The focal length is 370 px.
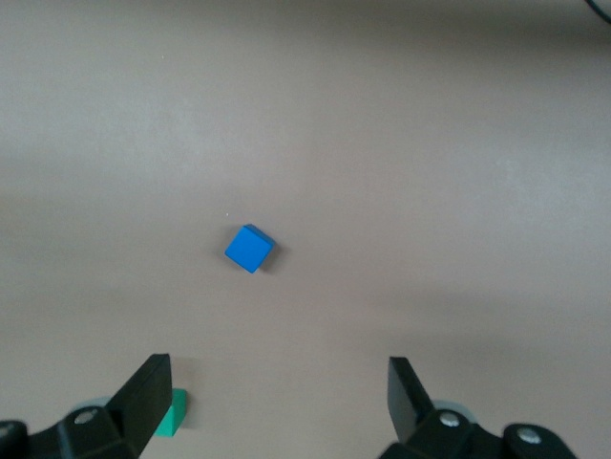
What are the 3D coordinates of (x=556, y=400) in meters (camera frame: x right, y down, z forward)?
(0.390, 0.266, 0.575)

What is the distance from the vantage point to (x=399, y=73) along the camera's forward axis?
53.4 cm

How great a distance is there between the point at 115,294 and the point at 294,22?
49.1 centimetres

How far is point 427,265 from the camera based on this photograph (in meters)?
0.56

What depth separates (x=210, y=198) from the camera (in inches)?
21.92

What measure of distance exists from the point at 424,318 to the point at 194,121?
45.8cm

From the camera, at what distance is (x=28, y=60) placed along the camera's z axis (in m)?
0.54

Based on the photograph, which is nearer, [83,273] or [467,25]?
[467,25]

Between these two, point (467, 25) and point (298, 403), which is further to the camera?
point (298, 403)

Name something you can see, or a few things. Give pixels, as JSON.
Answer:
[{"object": "green cube", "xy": [173, 413]}]

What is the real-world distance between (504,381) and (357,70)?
20.71 inches

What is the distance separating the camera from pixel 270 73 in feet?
1.76

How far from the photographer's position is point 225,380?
584mm

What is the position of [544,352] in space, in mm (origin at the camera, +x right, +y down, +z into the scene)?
(368, 188, 568)

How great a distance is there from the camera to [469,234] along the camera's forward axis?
55.4 cm

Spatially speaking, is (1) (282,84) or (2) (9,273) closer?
(1) (282,84)

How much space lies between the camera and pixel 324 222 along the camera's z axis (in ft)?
1.83

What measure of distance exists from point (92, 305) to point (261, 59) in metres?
0.46
